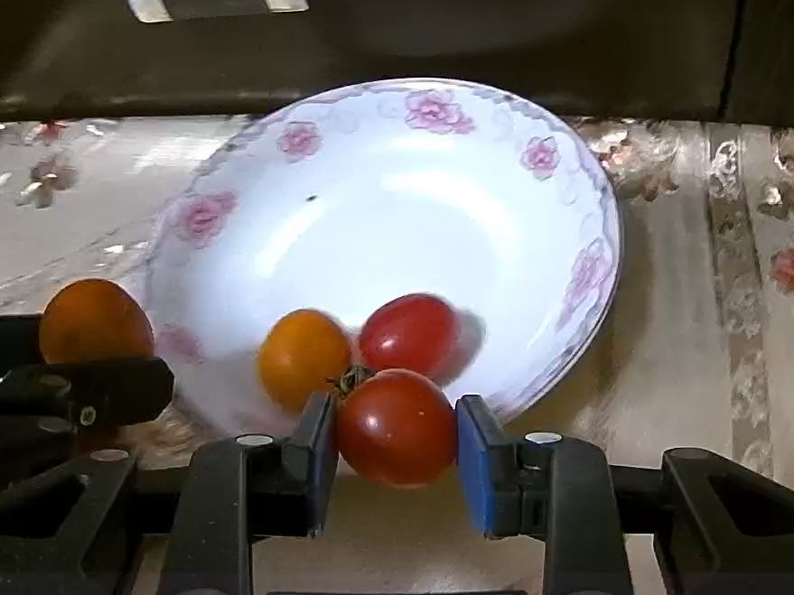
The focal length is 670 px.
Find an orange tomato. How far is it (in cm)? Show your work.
Location: (304, 355)
Edges: (268, 394), (334, 321)
Size in pixels = sqrt((334 - 268)^2 + (394 - 321)^2) = 98 px
Actual size: about 3.3 cm
Distance from the camera = focal length * actual size / size in pixels = 670 * 3.3 / 98 = 22.6 cm
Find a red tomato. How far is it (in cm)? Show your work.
Location: (395, 424)
Edges: (357, 387), (439, 474)
Size in pixels = sqrt((439 - 357)^2 + (474 - 387)^2) = 120 px
Actual size: about 2.5 cm
Distance from the camera = focal length * actual size / size in pixels = 670 * 2.5 / 120 = 14.0 cm
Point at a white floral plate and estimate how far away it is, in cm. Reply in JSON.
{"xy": [359, 196], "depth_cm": 29.3}
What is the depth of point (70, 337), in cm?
16.6
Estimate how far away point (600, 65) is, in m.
0.278
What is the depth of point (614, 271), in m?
0.207
